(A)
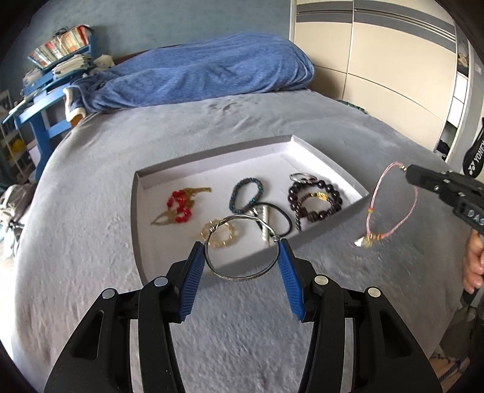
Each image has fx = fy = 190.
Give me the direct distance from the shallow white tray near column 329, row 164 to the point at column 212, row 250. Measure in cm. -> 22.7 cm
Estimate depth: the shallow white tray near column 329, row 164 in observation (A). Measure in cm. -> 28.1 cm
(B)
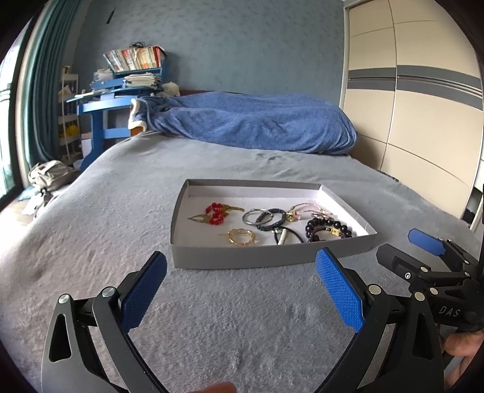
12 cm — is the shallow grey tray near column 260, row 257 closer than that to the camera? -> no
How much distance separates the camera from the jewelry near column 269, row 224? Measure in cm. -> 30.0 cm
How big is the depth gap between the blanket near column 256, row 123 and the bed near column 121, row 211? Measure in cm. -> 71.5 cm
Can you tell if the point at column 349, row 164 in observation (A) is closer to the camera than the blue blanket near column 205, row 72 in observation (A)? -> yes
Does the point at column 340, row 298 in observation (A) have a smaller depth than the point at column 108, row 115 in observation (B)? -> yes
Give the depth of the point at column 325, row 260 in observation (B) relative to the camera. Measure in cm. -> 9.9 cm
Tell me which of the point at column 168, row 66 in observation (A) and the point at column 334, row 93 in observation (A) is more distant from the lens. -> the point at column 334, row 93 in observation (A)
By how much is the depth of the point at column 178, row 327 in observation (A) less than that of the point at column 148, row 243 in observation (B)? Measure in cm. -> 9.0 cm
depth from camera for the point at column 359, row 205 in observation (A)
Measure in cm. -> 22.2 cm
